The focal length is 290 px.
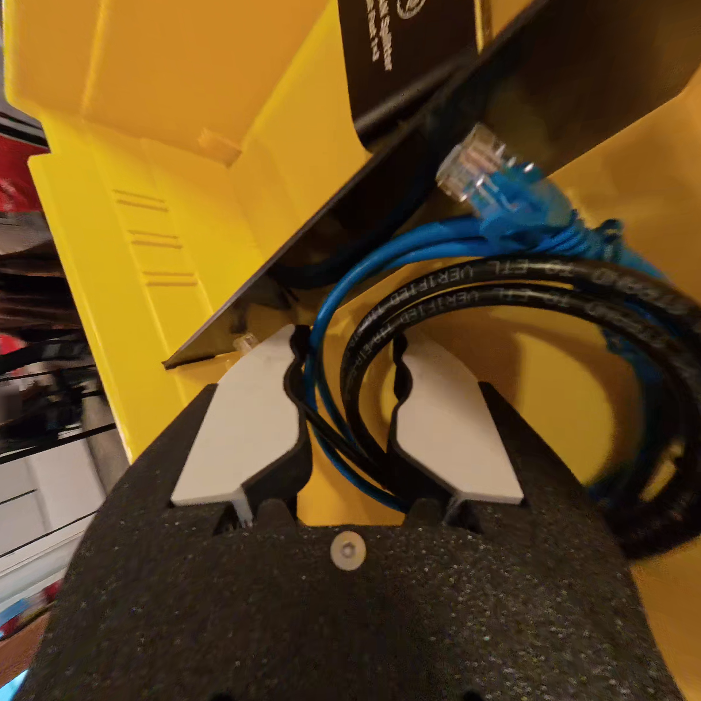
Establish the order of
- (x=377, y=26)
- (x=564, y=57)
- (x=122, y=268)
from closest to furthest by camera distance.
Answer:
(x=564, y=57) < (x=377, y=26) < (x=122, y=268)

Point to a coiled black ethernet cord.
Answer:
[531, 280]

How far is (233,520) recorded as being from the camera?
0.205ft

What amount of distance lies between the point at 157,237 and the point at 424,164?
0.151 m

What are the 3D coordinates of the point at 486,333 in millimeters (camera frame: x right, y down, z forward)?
(58, -7, 126)

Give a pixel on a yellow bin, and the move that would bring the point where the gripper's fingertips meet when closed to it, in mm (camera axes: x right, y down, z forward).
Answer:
(171,95), offset (-93, -123, 10)

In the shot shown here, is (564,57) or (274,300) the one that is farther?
(274,300)

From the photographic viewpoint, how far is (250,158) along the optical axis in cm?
19.2

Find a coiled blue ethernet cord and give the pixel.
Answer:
(398,242)

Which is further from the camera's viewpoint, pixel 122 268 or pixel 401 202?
pixel 122 268

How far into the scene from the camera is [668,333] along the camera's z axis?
6.1 centimetres

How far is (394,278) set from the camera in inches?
5.59

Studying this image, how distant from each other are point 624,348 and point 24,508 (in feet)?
22.719

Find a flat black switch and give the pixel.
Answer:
(550,87)

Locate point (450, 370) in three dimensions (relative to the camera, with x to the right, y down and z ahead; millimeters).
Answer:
(33, 7, 98)

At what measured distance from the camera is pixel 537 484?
0.210ft

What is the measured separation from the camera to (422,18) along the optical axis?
100 mm

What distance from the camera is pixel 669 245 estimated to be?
0.090 metres

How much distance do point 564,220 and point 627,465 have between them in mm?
93

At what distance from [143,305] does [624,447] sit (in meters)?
0.210

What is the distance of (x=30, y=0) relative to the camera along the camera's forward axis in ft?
0.364
